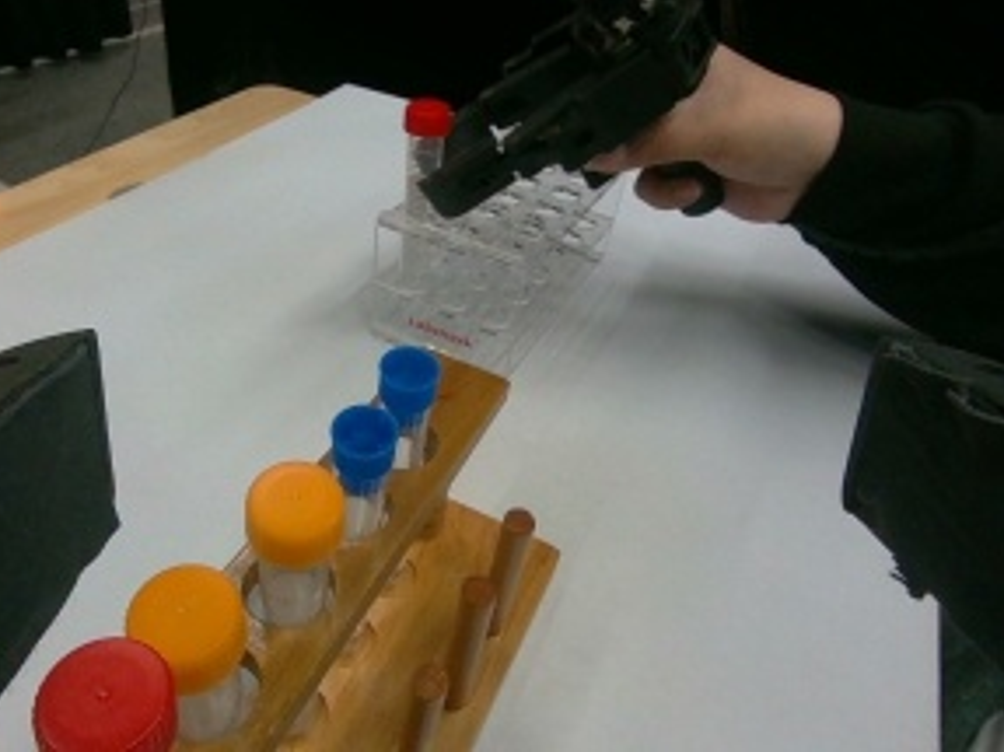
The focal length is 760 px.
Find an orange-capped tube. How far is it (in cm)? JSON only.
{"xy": [295, 498], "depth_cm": 15.9}
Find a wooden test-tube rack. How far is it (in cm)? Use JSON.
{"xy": [365, 666], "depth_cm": 24.7}
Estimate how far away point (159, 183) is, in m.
0.53
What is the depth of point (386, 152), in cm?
60.2
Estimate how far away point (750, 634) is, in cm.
28.4
